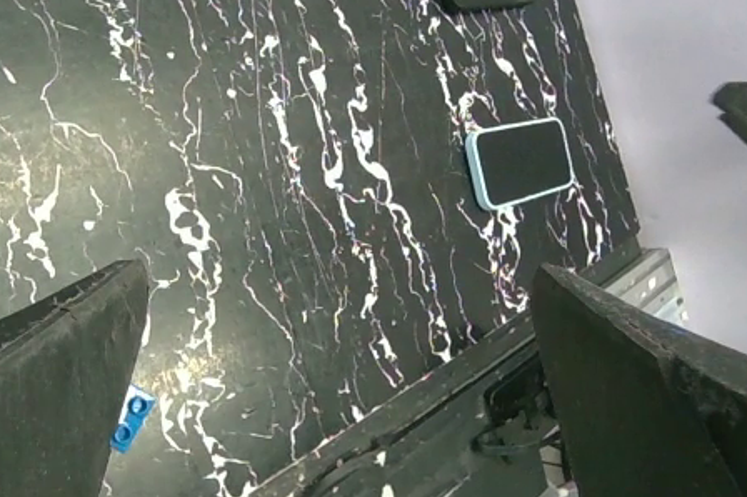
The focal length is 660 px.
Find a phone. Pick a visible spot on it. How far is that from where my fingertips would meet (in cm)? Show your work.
Where the fingertips would meet: at (338, 278), depth ≈ 14.9 cm
Phone: at (519, 160), depth ≈ 65.0 cm
Ahead = object depth - fingertip depth = 65.0 - 14.9 = 50.1 cm
Right of the fingertips ≈ 17.4 cm
Down from the fingertips ≈ -5.6 cm
Total distance = √(ahead² + right² + down²) = √(50.1² + 17.4² + (-5.6)²) = 53.3 cm
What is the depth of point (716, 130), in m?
0.73
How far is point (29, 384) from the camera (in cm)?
9.5
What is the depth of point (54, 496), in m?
0.10
